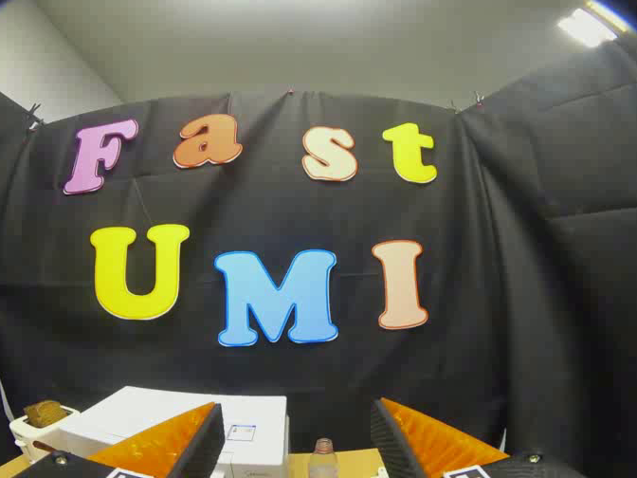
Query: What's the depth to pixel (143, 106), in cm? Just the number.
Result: 91.6
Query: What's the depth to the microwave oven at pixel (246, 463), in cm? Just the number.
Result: 30.3
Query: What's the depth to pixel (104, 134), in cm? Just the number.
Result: 84.8
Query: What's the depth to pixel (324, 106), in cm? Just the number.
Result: 104.0
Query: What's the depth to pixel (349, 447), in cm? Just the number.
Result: 71.6
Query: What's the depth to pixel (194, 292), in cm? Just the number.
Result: 79.3
